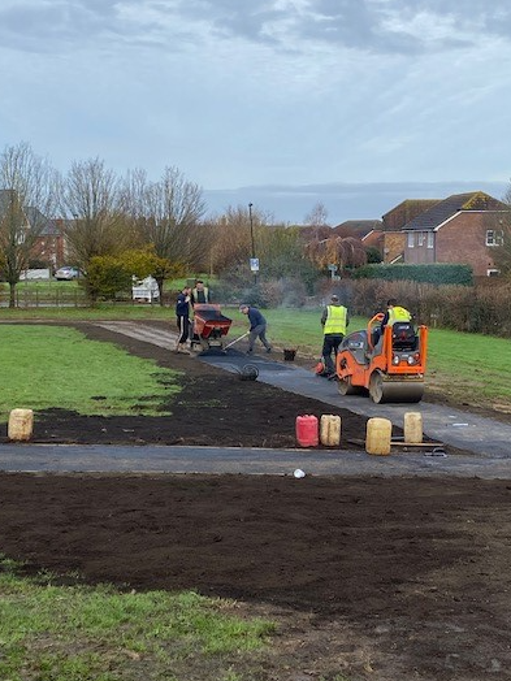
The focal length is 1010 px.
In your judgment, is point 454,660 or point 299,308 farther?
point 299,308

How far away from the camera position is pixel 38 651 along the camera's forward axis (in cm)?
679

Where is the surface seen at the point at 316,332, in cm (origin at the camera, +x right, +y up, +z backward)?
(261, 36, -4329)

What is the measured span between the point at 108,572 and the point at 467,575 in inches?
124

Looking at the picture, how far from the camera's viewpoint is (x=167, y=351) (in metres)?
32.6

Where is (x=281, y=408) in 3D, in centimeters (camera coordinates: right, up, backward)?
(51, -135, -2006)

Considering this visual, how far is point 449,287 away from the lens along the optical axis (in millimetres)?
47733

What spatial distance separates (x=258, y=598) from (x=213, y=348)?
2330cm

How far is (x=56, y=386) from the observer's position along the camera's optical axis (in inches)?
903

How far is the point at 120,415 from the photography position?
1890 centimetres

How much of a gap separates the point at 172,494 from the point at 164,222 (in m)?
54.3

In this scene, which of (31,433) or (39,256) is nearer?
(31,433)

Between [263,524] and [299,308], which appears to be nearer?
[263,524]

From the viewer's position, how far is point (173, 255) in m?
64.7

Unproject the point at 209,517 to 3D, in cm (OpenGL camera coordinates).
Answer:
(-49, -189, -1084)

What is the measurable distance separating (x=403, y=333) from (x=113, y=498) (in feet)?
31.6

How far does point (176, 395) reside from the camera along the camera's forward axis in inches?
860

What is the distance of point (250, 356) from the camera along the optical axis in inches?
1219

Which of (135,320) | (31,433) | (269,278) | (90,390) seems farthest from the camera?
(269,278)

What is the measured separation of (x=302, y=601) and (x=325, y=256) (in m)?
66.4

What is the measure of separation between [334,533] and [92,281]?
51343mm

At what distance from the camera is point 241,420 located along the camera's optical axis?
18.6m

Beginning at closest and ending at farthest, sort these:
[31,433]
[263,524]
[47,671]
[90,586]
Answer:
[47,671] < [90,586] < [263,524] < [31,433]
